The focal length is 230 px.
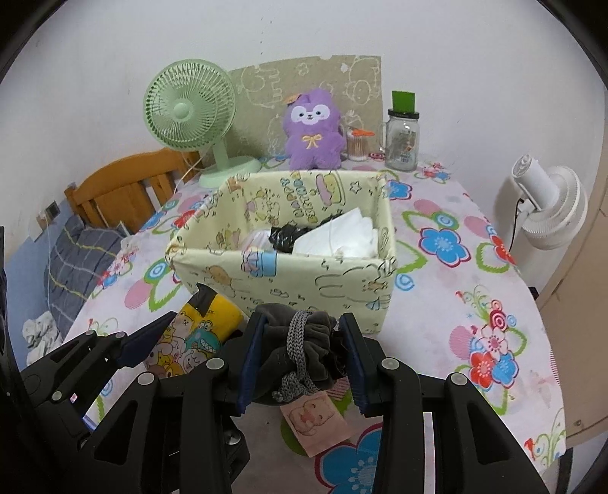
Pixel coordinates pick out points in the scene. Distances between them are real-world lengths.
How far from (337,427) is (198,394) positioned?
0.13 meters

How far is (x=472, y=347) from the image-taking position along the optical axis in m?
0.17

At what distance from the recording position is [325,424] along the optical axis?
0.15 meters

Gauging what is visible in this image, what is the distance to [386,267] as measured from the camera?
0.14 metres

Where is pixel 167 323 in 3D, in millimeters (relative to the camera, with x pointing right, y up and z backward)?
(-88, -41, -130)

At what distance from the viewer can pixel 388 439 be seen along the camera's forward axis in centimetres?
4.4

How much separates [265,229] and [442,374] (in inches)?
11.08

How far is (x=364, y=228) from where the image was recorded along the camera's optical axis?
190 mm

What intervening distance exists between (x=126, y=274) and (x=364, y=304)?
1.257 ft

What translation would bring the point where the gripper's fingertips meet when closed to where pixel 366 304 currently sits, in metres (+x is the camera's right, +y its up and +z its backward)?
(0.048, 0.003, -0.043)

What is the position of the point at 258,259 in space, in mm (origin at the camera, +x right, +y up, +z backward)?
(-30, 1, -161)

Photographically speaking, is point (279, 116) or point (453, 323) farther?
point (279, 116)

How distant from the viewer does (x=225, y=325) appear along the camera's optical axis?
4.78 inches

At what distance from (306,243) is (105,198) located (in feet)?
3.50

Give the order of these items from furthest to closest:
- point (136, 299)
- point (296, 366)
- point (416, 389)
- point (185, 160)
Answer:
1. point (185, 160)
2. point (136, 299)
3. point (296, 366)
4. point (416, 389)

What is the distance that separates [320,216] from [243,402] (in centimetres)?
25.2

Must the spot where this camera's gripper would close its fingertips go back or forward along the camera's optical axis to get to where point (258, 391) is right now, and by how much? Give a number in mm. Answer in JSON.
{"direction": "back", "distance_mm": 36}

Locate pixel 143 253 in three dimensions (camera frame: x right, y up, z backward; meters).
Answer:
(-0.292, 0.013, -0.360)

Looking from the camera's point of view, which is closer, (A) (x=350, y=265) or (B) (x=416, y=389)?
(B) (x=416, y=389)

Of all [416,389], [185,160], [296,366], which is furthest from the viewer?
[185,160]

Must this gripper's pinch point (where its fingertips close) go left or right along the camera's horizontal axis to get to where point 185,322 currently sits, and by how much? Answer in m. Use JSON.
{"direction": "left", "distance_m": 0.073}

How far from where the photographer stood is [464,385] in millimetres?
57

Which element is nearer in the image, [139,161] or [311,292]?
[311,292]

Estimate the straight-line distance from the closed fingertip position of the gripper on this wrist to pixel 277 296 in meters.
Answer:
0.06

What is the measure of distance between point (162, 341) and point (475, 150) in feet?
2.64

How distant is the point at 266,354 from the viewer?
0.10 meters

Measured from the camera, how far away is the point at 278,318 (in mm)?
114
